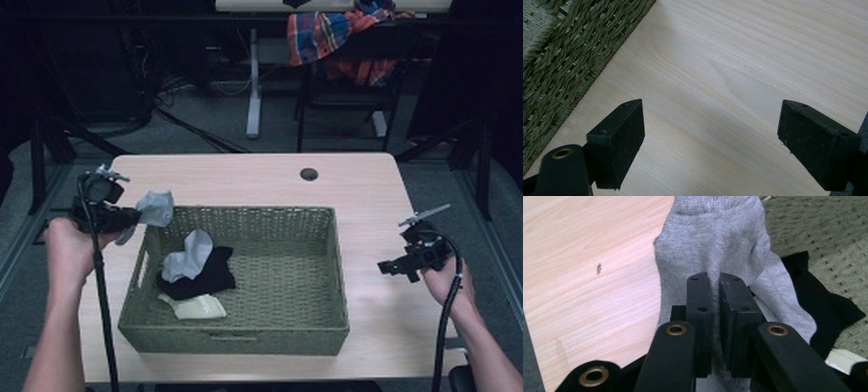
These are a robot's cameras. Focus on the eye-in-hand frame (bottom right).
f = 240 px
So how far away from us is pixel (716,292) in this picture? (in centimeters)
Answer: 11.4cm.
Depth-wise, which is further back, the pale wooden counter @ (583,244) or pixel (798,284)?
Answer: The pale wooden counter @ (583,244).
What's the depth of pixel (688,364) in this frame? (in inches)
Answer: 2.4in.
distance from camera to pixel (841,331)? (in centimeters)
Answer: 27.1cm.
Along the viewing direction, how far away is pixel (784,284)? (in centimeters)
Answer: 26.1cm.
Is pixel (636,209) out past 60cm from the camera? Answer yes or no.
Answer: No.
